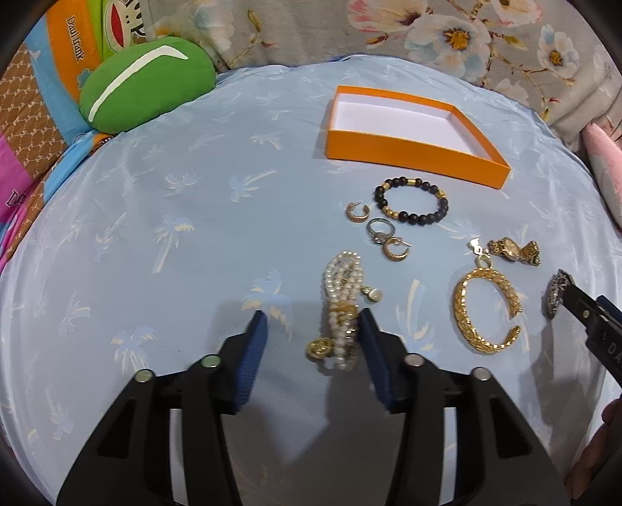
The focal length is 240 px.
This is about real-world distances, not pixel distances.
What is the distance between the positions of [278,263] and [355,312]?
5.8cm

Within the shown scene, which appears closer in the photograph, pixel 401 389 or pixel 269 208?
pixel 401 389

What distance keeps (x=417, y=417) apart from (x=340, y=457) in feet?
0.209

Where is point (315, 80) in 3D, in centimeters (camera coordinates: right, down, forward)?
(0.9, -35.0, 39.5)

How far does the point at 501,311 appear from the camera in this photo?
0.124m

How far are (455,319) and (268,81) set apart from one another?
49.6 centimetres

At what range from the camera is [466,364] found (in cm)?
10.6

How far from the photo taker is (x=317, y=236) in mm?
165

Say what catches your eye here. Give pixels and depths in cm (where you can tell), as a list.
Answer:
- gold watch [513,251]: 14.6 cm
- gold bangle [486,311]
- black bead bracelet [411,201]
- empty orange box [416,150]: 20.0 cm
- pearl bracelet [342,308]
- green cushion [144,84]: 33.1 cm

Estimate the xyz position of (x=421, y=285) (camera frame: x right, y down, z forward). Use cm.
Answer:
(7.0, 2.1, 14.0)

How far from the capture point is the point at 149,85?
13.38 inches

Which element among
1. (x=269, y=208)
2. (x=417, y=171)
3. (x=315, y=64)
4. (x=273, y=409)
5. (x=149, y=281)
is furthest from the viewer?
(x=315, y=64)

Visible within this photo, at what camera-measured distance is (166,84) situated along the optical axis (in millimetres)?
364

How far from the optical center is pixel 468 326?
4.47 inches

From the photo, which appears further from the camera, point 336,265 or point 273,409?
point 336,265

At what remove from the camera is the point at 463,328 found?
0.379ft

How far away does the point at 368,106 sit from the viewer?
332 millimetres

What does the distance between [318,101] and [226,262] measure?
0.323 m
